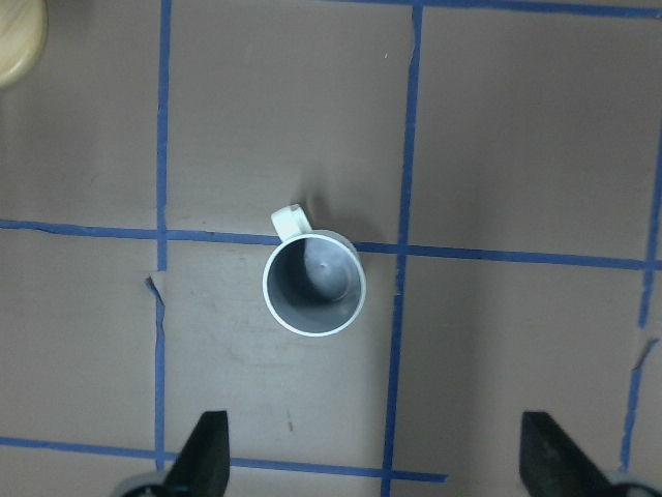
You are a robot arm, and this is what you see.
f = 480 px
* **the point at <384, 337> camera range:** 49 cm
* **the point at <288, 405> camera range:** 51 cm
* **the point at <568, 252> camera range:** 47 cm
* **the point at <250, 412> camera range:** 52 cm
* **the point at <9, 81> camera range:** 44 cm
